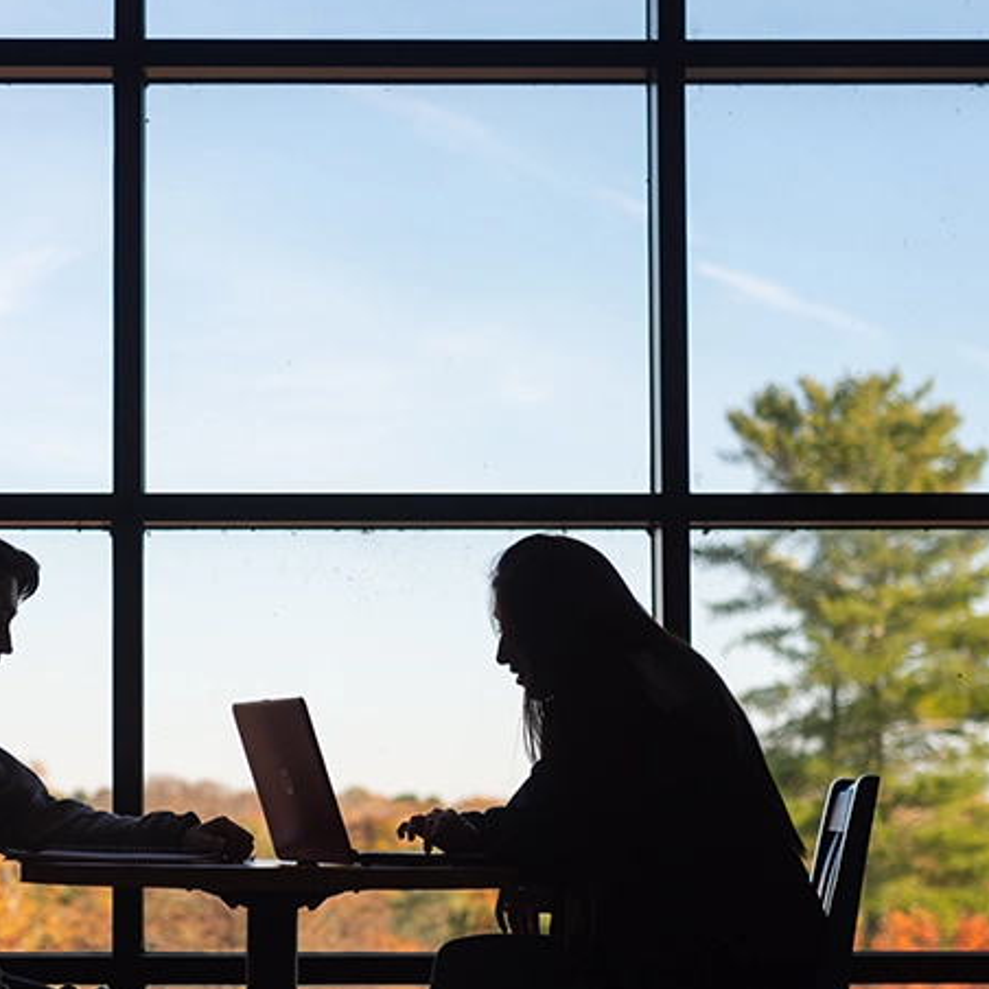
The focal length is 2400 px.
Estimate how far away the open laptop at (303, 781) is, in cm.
326.6
